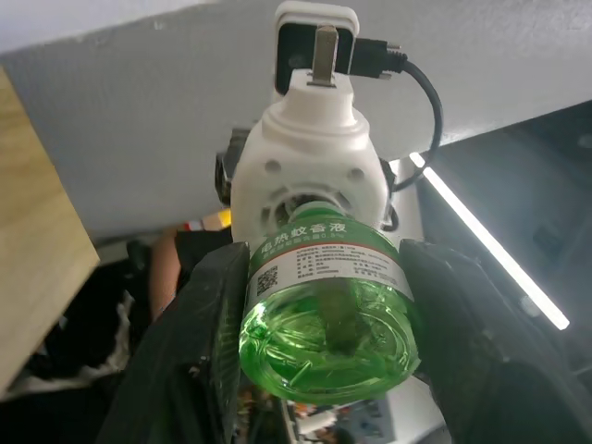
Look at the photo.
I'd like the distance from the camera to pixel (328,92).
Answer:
Estimated at 118 millimeters.
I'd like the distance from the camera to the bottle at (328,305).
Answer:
Estimated at 77 millimeters.
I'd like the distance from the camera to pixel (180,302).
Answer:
Estimated at 70 millimeters.
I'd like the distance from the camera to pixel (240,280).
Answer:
Estimated at 84 millimeters.
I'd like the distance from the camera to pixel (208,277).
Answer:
Estimated at 77 millimeters.
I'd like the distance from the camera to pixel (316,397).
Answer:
Estimated at 88 millimeters.
